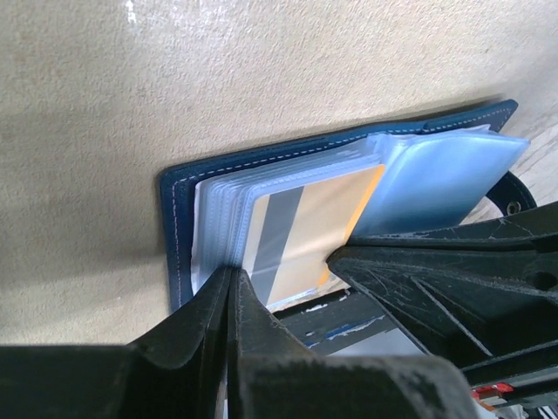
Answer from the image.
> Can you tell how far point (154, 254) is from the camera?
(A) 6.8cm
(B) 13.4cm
B
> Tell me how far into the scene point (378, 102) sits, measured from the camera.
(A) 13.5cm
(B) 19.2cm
A
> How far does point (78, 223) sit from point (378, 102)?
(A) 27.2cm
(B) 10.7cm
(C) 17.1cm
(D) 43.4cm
B
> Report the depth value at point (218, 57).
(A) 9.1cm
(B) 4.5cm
A
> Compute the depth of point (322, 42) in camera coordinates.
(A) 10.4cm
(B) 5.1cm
A
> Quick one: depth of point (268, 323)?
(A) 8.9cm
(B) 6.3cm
A
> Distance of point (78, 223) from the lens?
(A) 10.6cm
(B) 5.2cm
A
